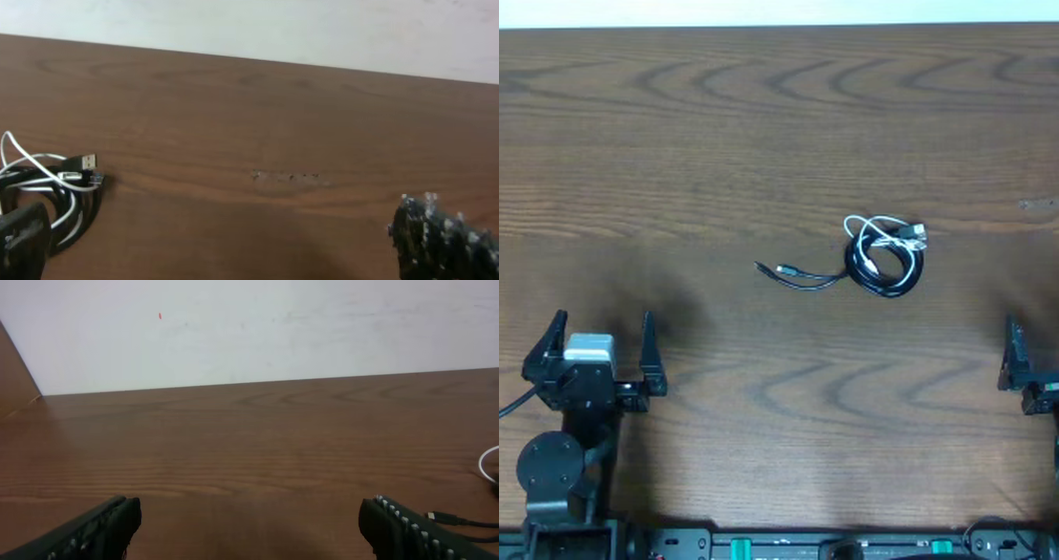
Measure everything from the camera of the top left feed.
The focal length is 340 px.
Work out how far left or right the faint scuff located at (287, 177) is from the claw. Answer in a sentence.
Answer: The horizontal offset in the image from the tool tip to the faint scuff located at (287, 177) is 7.3 cm right.
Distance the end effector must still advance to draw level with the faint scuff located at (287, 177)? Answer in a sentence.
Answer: Projected onto the approach axis, the distance from the fingertips to the faint scuff located at (287, 177) comes to 22.1 cm.
